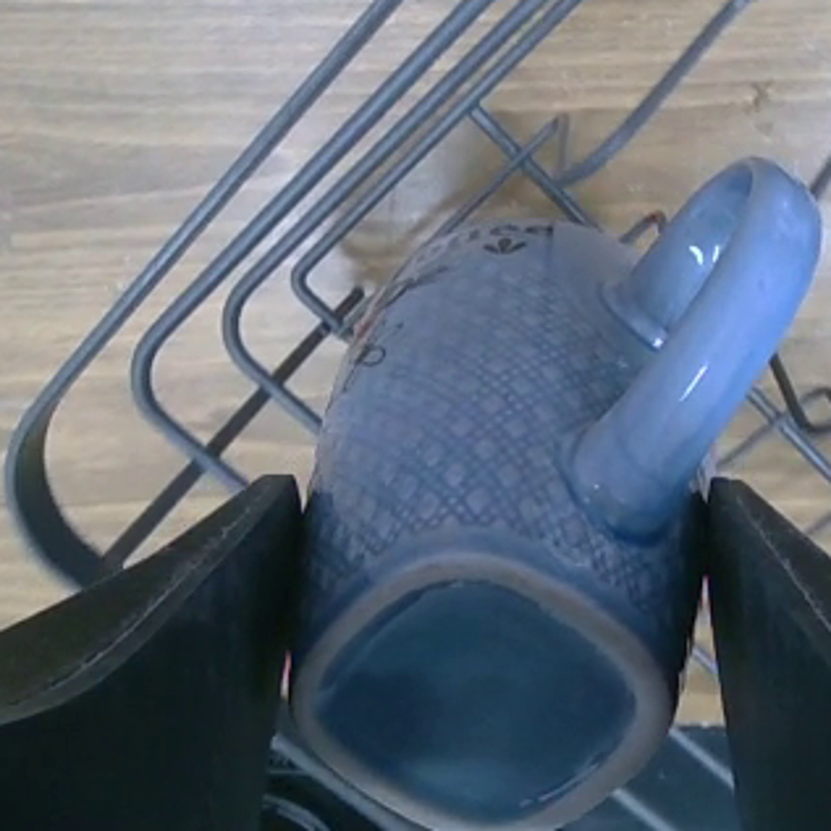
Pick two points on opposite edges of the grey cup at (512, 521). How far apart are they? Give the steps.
Physical size ≈ 8.9 cm
Endpoints: (418, 821), (604, 234)
Size in pixels = sqrt((604 - 418)^2 + (821 - 234)^2) = 616 px
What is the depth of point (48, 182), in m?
0.256
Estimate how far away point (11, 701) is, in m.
0.073
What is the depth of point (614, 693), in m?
0.120
